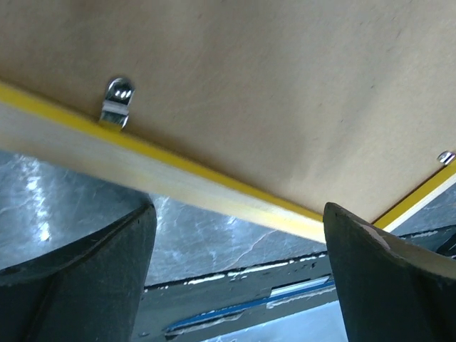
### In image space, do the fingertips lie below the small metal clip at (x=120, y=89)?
Yes.

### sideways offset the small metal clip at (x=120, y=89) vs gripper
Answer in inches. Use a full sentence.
The side-to-side move that centers the gripper on the small metal clip at (x=120, y=89) is 1.5 inches to the left.

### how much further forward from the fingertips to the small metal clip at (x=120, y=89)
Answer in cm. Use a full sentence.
Measured along the approach axis, the fingertips are short of the small metal clip at (x=120, y=89) by 0.7 centimetres.

